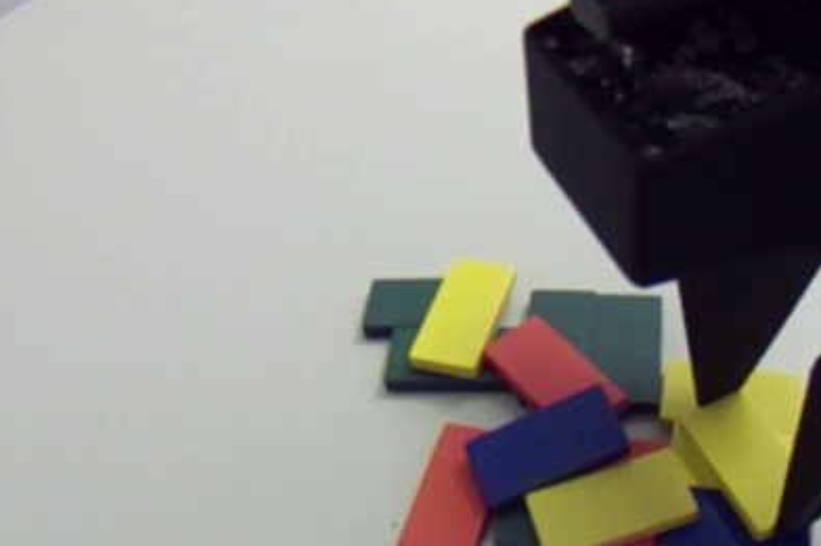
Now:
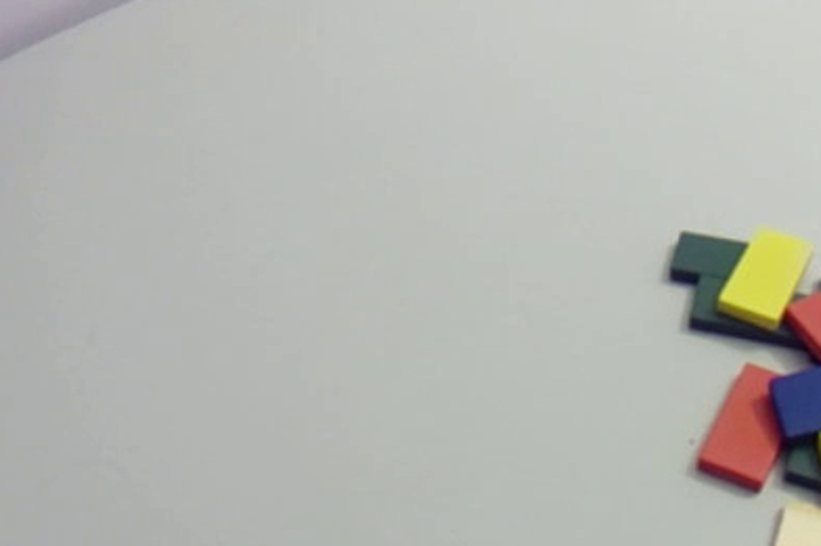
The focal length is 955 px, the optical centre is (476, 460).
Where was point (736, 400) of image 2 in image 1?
[437, 469]
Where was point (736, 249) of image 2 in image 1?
[430, 290]
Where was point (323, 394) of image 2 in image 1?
[37, 530]
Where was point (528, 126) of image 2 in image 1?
[225, 184]
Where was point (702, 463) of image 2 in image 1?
out of view
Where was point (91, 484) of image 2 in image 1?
out of view
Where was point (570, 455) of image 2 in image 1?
out of view
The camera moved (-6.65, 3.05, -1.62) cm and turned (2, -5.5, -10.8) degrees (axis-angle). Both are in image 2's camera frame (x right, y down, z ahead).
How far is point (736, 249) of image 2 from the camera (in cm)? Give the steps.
Same point in image 1: (430, 290)
Lens distortion: too large to triangulate
Estimated depth ~ 32.3 cm
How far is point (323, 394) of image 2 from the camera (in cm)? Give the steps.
Same point in image 1: (37, 530)
Lens distortion: too large to triangulate
Estimated depth ~ 31.4 cm
